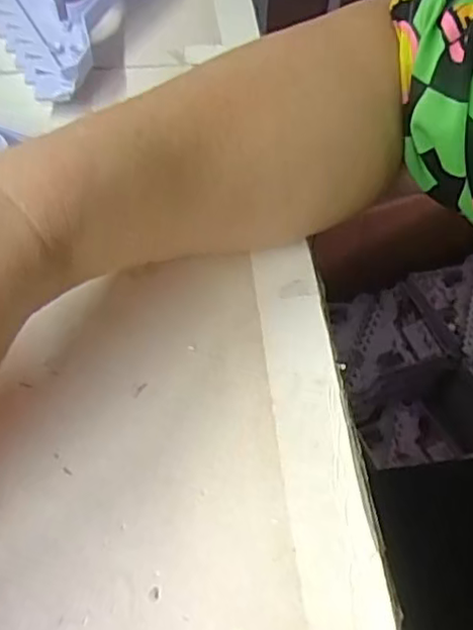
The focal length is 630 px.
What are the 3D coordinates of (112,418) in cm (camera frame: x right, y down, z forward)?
(-4.5, 3.7, 22.7)

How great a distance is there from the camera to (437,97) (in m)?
0.255

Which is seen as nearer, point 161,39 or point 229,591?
point 229,591

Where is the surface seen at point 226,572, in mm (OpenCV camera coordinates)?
(-3, 80, 196)

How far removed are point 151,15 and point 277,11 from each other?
95.6cm

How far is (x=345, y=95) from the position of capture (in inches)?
10.38

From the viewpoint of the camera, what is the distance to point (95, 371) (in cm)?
23.8

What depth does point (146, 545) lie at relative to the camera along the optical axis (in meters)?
0.200

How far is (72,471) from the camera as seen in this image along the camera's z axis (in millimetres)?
215

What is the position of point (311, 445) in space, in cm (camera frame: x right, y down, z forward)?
(2.7, 4.6, 22.3)

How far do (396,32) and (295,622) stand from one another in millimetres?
234

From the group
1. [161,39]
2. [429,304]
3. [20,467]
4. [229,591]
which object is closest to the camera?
[229,591]

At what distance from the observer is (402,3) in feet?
0.882

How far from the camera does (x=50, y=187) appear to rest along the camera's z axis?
19.8 centimetres

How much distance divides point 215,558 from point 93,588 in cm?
3.8

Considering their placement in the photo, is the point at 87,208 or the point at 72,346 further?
the point at 72,346

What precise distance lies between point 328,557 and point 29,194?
0.483 feet

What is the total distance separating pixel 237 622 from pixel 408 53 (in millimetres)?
227

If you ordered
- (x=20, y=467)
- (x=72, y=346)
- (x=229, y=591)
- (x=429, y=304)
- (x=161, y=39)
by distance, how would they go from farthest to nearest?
(x=429, y=304) → (x=161, y=39) → (x=72, y=346) → (x=20, y=467) → (x=229, y=591)

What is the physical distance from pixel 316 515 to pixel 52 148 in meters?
0.148

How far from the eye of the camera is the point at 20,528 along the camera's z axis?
0.203 meters

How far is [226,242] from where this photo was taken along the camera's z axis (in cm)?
24.9

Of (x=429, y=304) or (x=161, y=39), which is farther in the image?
(x=429, y=304)
